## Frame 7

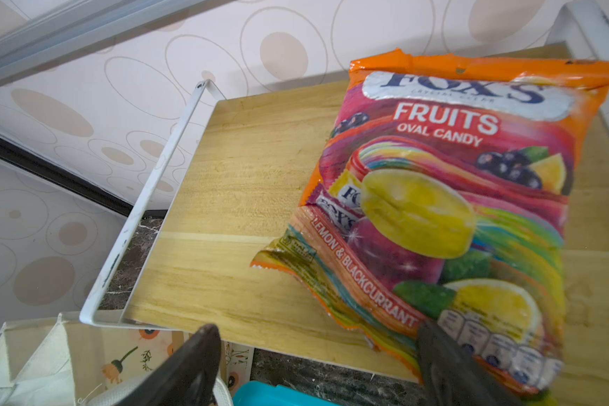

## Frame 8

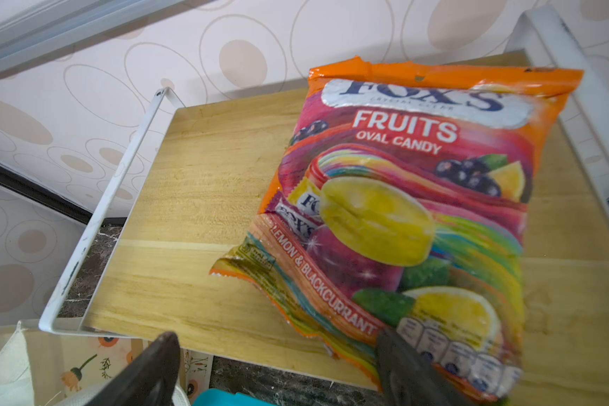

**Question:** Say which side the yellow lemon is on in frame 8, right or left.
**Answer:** right

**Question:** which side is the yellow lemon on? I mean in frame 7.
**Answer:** right

